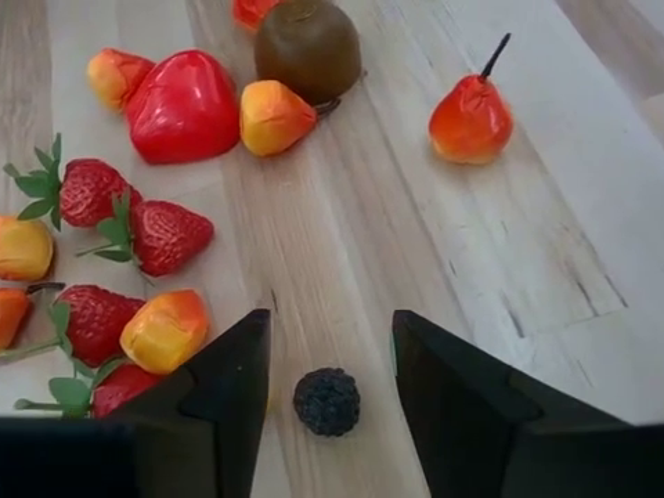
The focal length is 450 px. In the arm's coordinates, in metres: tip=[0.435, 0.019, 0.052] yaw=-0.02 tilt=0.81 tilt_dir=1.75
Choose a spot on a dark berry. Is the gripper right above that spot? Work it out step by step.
Dark berry: at (328, 401)
Going straight down, the gripper lands at: (353, 371)
Error right in the picture ≈ -0.007 m
Error up in the picture ≈ -0.013 m
Picture right, in the arm's axes = (cos(yaw), sin(yaw)) = (cos(-0.02), sin(-0.02)) = (1.000, -0.020)
Picture up, in the arm's axes = (-sin(yaw), cos(yaw)) = (0.020, 1.000)
Move = error right * picture right + error up * picture up = -0.007 * (1.000, -0.020) + (-0.013) * (0.020, 1.000) = (-0.007, -0.013) m
Goal = tip + move = (0.435, 0.019) + (-0.007, -0.013) = (0.428, 0.006) m
Length of the move = sqrt((-0.007)^2 + (-0.013)^2) = 0.015 m
Lined up (within 0.02 m)? 0.015 < 0.02, so yes
